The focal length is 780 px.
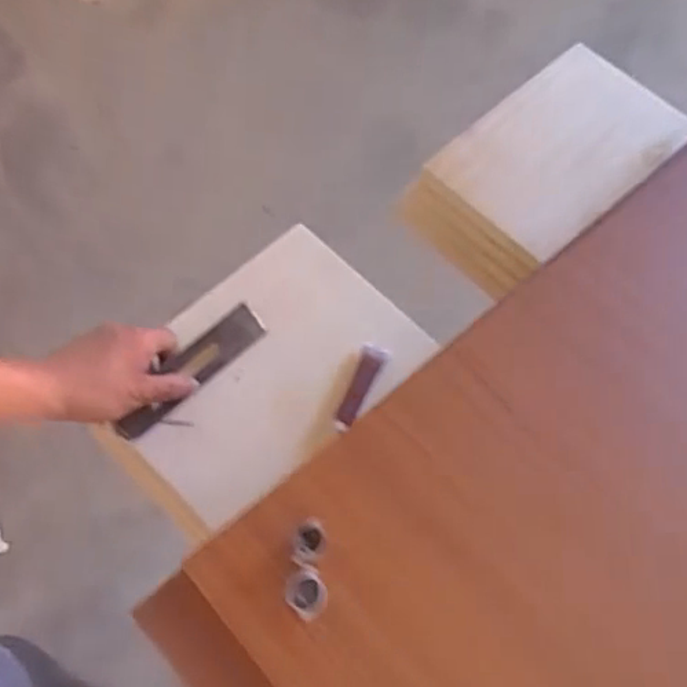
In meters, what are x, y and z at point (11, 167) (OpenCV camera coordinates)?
(-0.764, -0.405, 1.803)

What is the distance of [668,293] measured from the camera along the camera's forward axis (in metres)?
0.58

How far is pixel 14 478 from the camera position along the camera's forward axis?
144.9cm

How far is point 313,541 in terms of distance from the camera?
0.45m

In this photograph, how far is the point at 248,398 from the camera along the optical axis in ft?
2.32

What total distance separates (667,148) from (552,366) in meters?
0.43

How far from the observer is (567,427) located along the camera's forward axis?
1.681 feet

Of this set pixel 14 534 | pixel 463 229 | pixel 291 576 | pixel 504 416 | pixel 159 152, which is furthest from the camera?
pixel 159 152

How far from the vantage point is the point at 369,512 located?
47.0cm

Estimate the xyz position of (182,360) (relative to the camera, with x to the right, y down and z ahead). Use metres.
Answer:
(-0.141, 0.015, 0.681)

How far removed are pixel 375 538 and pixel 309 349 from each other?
294mm

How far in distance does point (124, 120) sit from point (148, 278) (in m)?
0.36

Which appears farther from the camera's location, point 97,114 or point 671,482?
point 97,114

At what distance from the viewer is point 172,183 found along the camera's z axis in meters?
1.75

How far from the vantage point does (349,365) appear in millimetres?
719

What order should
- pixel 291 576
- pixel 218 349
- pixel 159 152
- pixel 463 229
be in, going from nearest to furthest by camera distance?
pixel 291 576
pixel 218 349
pixel 463 229
pixel 159 152

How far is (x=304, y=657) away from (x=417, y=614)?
0.07 metres

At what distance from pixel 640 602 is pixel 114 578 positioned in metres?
1.10

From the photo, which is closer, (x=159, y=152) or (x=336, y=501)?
(x=336, y=501)

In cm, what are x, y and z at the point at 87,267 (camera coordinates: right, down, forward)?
(-56.5, -16.7, 172.1)

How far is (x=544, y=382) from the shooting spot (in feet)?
1.69

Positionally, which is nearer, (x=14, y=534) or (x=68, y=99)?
(x=14, y=534)

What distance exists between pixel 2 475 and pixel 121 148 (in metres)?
0.76
